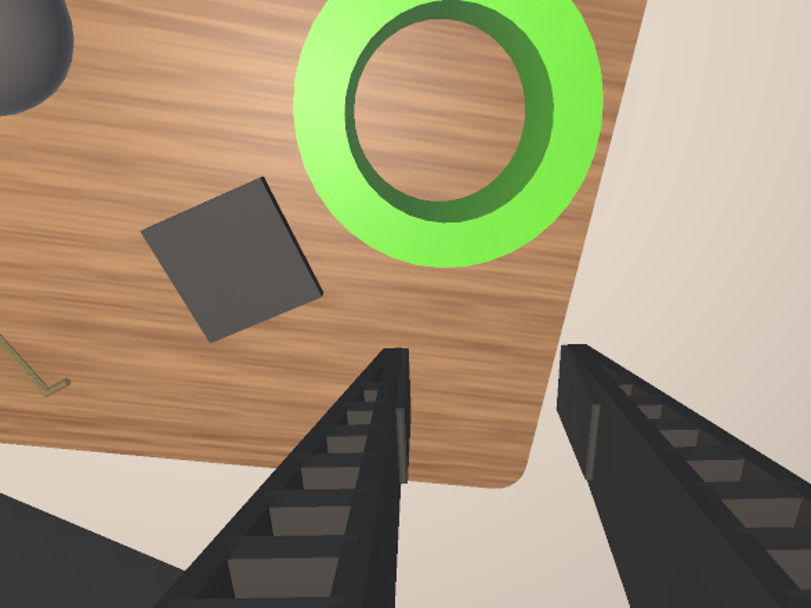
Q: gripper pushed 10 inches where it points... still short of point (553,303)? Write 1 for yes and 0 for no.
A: 0
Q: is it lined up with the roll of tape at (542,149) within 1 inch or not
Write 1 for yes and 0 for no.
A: 0
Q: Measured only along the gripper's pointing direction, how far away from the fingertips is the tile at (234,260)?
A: 5.9 inches
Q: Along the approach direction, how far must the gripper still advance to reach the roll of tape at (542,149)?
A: 4.8 inches
